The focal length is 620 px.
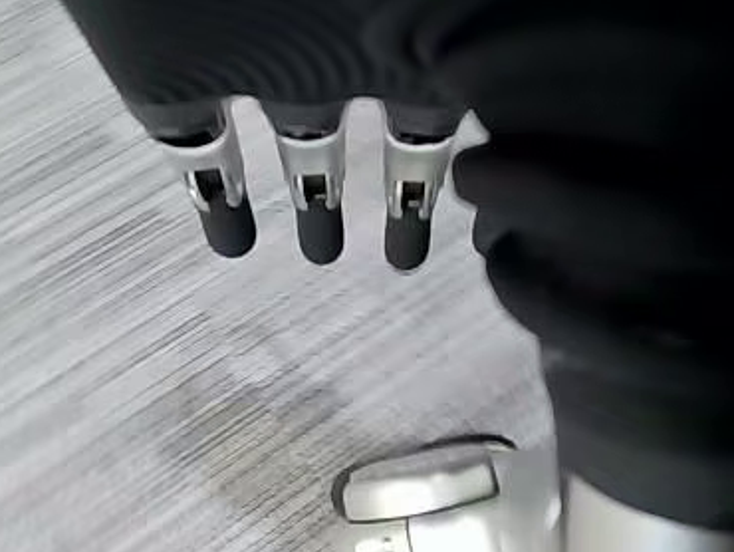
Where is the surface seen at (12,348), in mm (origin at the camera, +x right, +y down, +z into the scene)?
(-377, 80, 678)

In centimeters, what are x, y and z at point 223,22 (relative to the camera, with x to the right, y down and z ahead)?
(-1.9, -3.4, 8.9)

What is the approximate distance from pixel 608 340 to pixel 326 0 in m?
0.051

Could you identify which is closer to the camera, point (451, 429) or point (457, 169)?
point (457, 169)

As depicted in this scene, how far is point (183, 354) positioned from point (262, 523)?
19.9 centimetres

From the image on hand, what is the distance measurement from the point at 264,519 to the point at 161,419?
151 millimetres

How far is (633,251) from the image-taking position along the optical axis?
0.061 metres

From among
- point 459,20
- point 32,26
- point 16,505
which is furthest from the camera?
point 32,26

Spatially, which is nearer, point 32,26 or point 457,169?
point 457,169

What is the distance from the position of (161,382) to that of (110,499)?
128mm

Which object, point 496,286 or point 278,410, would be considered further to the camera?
point 278,410

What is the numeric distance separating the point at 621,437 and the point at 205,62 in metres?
0.081

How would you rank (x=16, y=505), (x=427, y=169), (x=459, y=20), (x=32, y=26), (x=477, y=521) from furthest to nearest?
(x=32, y=26)
(x=16, y=505)
(x=477, y=521)
(x=427, y=169)
(x=459, y=20)

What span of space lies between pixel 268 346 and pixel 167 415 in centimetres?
12.7

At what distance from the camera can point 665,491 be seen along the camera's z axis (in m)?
0.073

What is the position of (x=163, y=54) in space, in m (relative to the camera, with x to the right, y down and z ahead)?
(-0.030, -0.033, 0.099)

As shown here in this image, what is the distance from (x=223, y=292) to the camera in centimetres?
69.4

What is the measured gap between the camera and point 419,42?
7.3 centimetres

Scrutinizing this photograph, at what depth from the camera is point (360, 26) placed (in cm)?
8.1

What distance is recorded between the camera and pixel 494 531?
0.839ft

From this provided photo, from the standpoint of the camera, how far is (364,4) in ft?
0.244

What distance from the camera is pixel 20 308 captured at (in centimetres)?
69.2

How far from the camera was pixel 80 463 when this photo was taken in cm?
63.7
